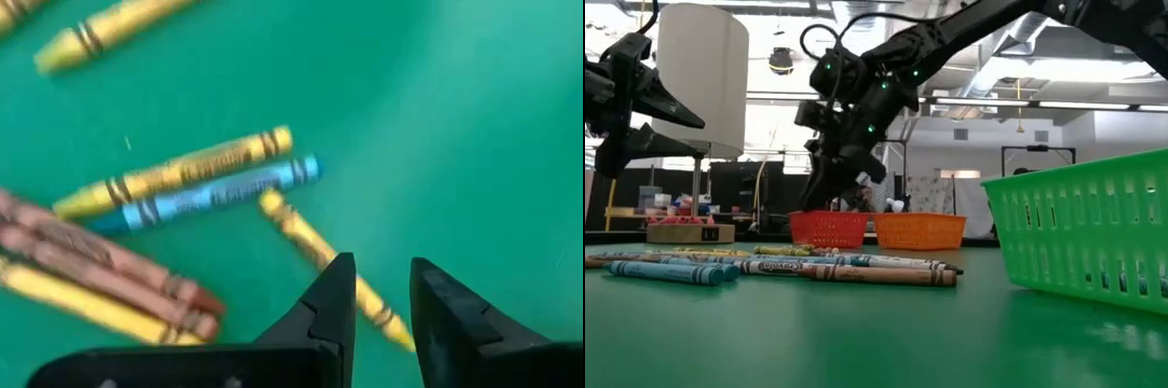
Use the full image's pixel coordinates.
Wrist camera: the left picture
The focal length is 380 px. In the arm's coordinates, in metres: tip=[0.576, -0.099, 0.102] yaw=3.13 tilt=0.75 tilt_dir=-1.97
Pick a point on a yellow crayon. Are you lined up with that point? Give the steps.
Yellow crayon: pixel (311, 245)
Going straight down, the gripper lands at: (316, 297)
Error right in the picture ≈ -0.004 m
Error up in the picture ≈ 0.024 m
Picture right, in the arm's axes = (cos(yaw), sin(yaw)) = (cos(3.13), sin(3.13)) = (-1.000, 0.012)
Picture up, in the arm's axes = (-sin(yaw), cos(yaw)) = (-0.012, -1.000)
Move = error right × picture right + error up × picture up = -0.004 × (-1.000, 0.012) + 0.024 × (-0.012, -1.000) = (0.004, -0.024) m
New position = tip + move = (0.576, -0.099) + (0.004, -0.024) = (0.580, -0.123) m
Distance to move = √(0.004² + (-0.024)²) = 0.024 m
Lined up (within 0.02 m)? 0.024 ≥ 0.02, so no
